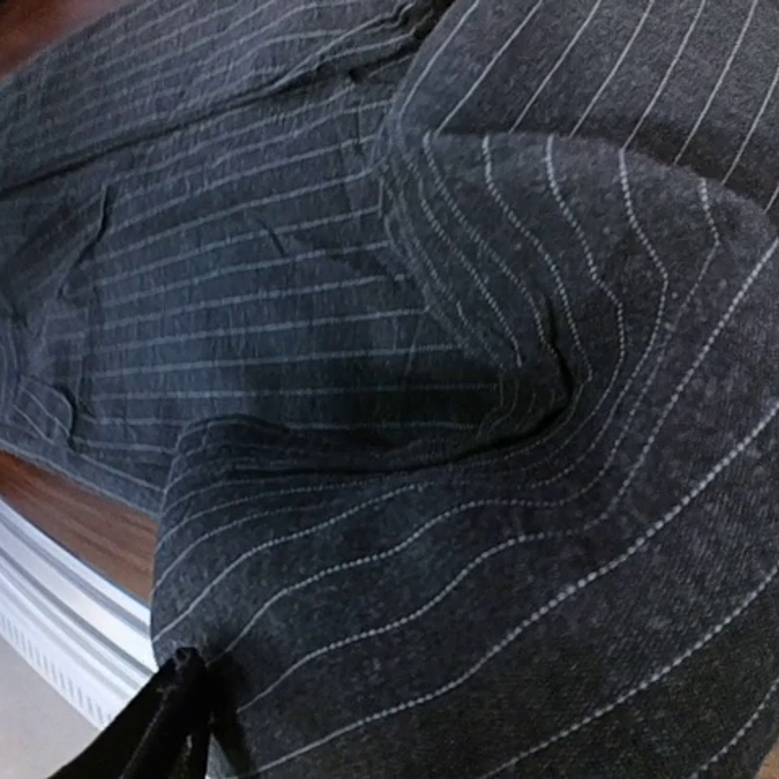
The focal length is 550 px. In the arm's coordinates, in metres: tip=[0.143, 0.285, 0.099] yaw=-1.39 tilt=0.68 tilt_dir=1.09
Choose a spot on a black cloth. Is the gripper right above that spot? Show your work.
Black cloth: at (438, 304)
Where the gripper would land: (341, 680)
Error right in the image ~ -0.009 m (as if seen from straight overhead; perspective puts the point's pixel right of the landing spot)
Error up in the image ~ 0.076 m
Image right, in the arm's axes = (cos(yaw), sin(yaw)) = (cos(-1.39), sin(-1.39)) = (0.180, -0.984)
Image up, in the arm's axes = (-sin(yaw), cos(yaw)) = (0.984, 0.180)
Move = error right * image right + error up * image up = -0.009 * (0.180, -0.984) + 0.076 * (0.984, 0.180) = (0.073, 0.023) m
New position = tip + move = (0.143, 0.285) + (0.073, 0.023) = (0.216, 0.308) m
Length of the move = sqrt(0.073**2 + 0.023**2) = 0.077 m
Lined up (within 0.02 m)? 0.077 >= 0.02, so no
